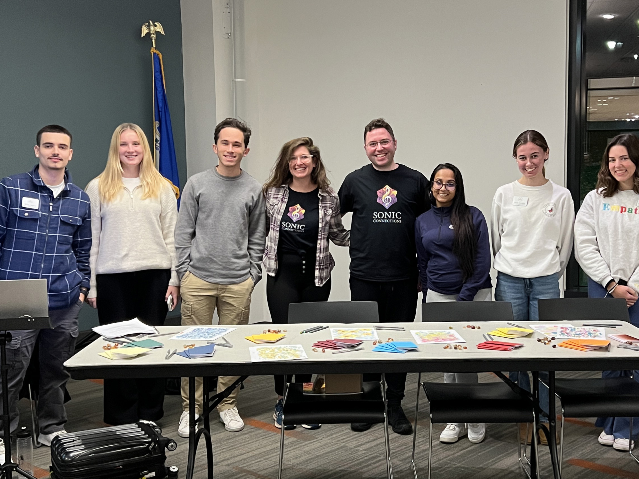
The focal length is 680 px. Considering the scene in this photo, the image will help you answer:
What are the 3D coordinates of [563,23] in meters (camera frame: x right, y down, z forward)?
(1.92, -1.70, 5.19)

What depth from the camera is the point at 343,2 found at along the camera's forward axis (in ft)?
19.4

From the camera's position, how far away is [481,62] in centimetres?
544

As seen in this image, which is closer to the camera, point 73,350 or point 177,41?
point 73,350

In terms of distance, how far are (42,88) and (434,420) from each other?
13.1 ft

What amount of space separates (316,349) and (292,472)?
96cm

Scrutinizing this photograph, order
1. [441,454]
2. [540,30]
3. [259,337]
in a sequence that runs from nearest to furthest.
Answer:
[259,337] → [441,454] → [540,30]

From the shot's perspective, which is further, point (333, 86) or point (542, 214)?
point (333, 86)

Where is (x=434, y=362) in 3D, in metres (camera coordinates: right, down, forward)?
(0.43, 0.46, 2.50)

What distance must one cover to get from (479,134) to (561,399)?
121 inches

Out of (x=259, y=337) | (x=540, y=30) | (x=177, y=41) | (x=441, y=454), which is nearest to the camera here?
(x=259, y=337)

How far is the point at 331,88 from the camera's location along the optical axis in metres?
6.00

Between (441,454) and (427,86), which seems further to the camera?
(427,86)

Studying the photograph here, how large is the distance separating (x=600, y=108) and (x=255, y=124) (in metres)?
3.01

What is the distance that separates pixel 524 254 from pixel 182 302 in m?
1.92

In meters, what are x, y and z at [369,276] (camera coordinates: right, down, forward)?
(0.29, 0.21, 3.81)

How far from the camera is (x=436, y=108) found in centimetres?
563

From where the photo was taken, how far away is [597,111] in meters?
5.34

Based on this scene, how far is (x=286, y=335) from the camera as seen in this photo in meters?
2.93

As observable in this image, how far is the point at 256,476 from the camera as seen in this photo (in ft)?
10.8

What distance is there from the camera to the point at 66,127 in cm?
537

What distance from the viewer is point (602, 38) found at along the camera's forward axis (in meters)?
5.28

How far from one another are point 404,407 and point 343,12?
3482mm
